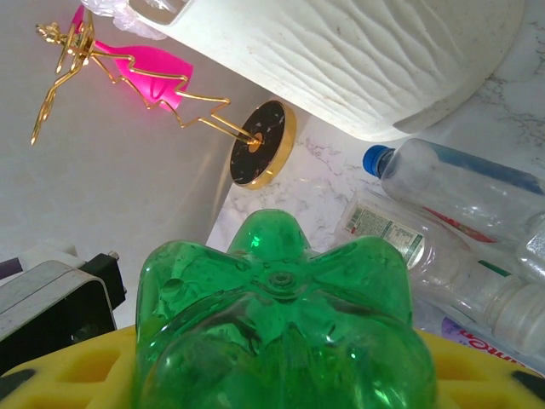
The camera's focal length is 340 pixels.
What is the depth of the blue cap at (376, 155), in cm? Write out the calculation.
Physical size: about 2.8 cm
Endpoints: (369, 172), (381, 145)
Size in the image = sqrt((381 - 369)^2 + (172 - 145)^2) = 30 px
Depth = focal length * physical size / size in the image = 340 * 2.8 / 30 = 31.7 cm
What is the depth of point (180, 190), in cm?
64.8
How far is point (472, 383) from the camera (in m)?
0.060
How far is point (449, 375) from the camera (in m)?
0.070
